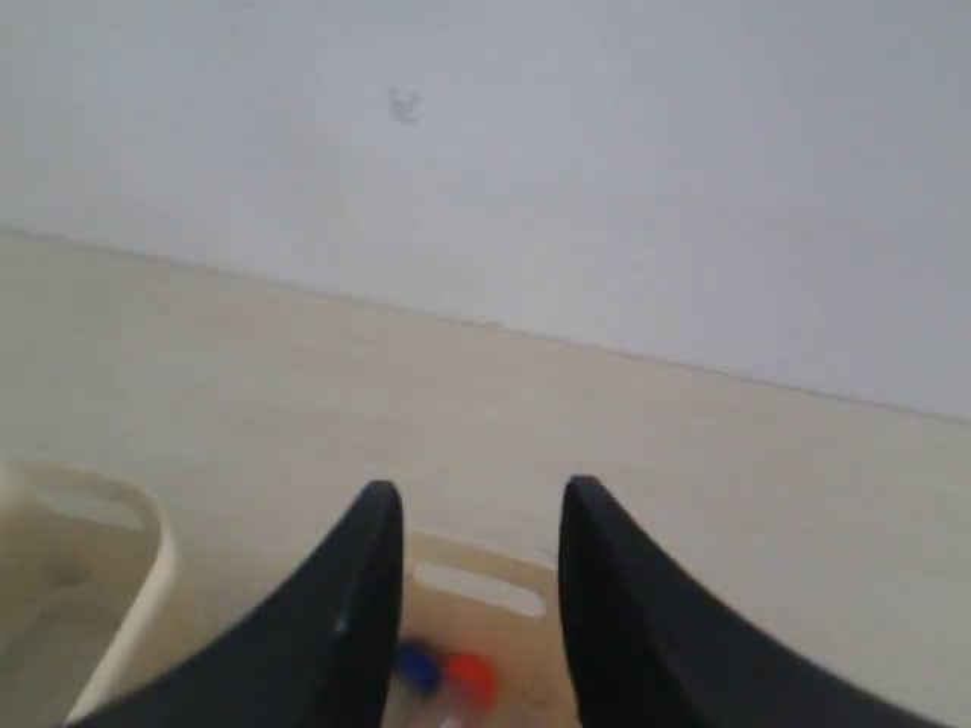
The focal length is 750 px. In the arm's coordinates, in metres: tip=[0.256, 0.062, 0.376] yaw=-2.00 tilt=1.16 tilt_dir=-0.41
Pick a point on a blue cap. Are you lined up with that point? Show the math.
Blue cap: at (413, 662)
Where the gripper would land if lowered straight down: below the image
Offset right in the image ~ -0.055 m
Offset up in the image ~ 0.137 m
Image right, in the arm's axes = (cos(yaw), sin(yaw)) = (cos(-2.00), sin(-2.00)) = (-0.416, -0.909)
Image up, in the arm's axes = (-sin(yaw), cos(yaw)) = (0.909, -0.416)
Move = offset right * image right + offset up * image up = -0.055 * (-0.416, -0.909) + 0.137 * (0.909, -0.416) = (0.147, -0.007) m
Goal = tip + move = (0.256, 0.062) + (0.147, -0.007) = (0.403, 0.055) m
Distance to move = sqrt(0.147**2 + (-0.007)**2) = 0.147 m
Lined up (within 0.02 m)? 0.147 >= 0.02, so no
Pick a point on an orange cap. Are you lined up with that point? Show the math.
Orange cap: at (472, 674)
Where the gripper would land if lowered straight down: below the image
Offset right in the image ~ -0.017 m
Offset up in the image ~ 0.132 m
Image right, in the arm's axes = (cos(yaw), sin(yaw)) = (cos(-2.00), sin(-2.00)) = (-0.416, -0.909)
Image up, in the arm's axes = (-sin(yaw), cos(yaw)) = (0.909, -0.416)
Move = offset right * image right + offset up * image up = -0.017 * (-0.416, -0.909) + 0.132 * (0.909, -0.416) = (0.127, -0.039) m
Goal = tip + move = (0.256, 0.062) + (0.127, -0.039) = (0.383, 0.023) m
Distance to move = sqrt(0.127**2 + (-0.039)**2) = 0.133 m
Lined up (within 0.02 m)? 0.133 >= 0.02, so no
